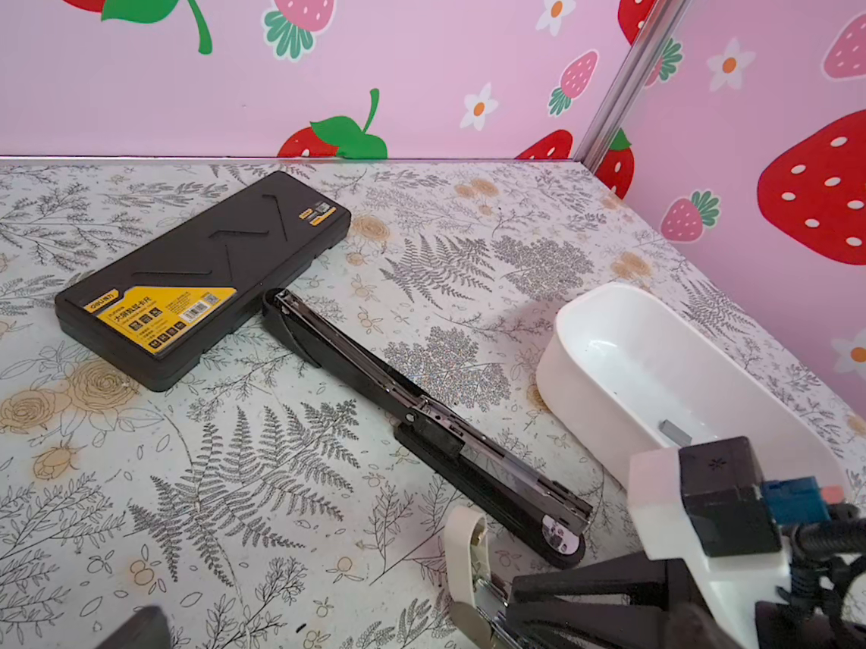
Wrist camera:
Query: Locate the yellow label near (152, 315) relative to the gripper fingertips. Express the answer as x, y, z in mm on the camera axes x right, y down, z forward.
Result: (-182, -68, 251)
